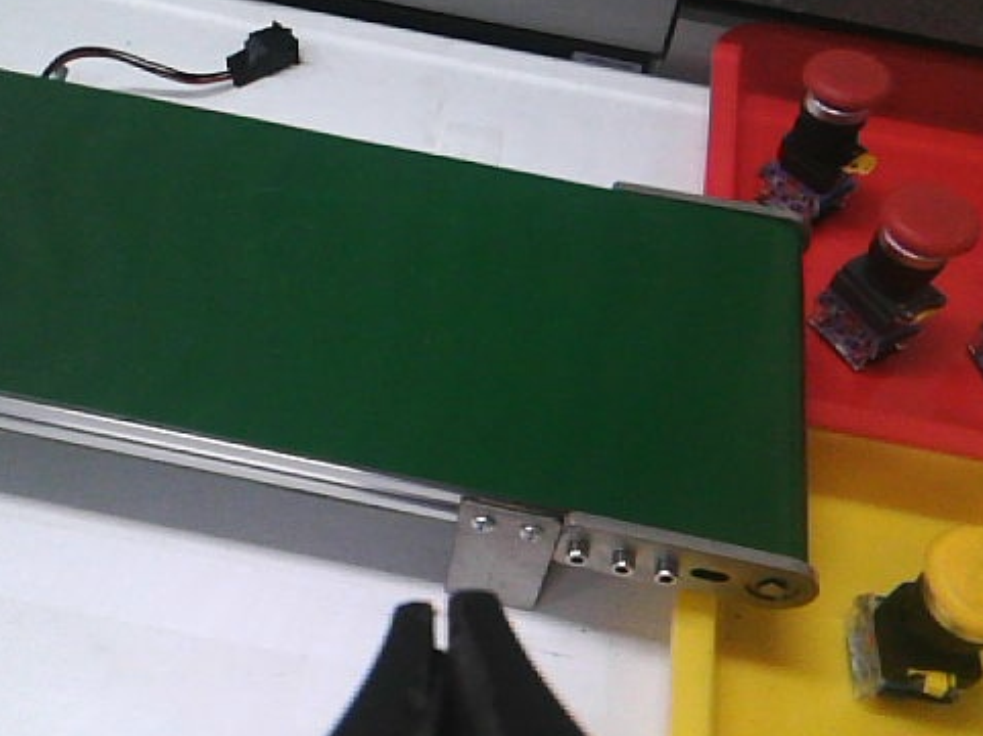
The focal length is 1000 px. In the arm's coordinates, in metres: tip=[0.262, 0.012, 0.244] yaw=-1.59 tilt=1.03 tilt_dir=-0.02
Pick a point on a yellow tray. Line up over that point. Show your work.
Yellow tray: pixel (767, 720)
Spot straight below the gripper: below the picture
Gap right in the picture: about 0.109 m
Gap up in the picture: about 0.080 m
Picture right, in the arm's axes = (cos(yaw), sin(yaw)) = (cos(-1.59), sin(-1.59)) = (-0.019, -1.000)
Picture up, in the arm's axes = (-sin(yaw), cos(yaw)) = (1.000, -0.019)
Move = gap right * picture right + gap up * picture up = 0.109 * (-0.019, -1.000) + 0.080 * (1.000, -0.019) = (0.078, -0.111) m
New position = tip + move = (0.262, 0.012) + (0.078, -0.111) = (0.340, -0.099) m
Length of the move = sqrt(0.078^2 + (-0.111)^2) = 0.136 m
Already lined up (within 0.02 m)? 0.136 >= 0.02, so no
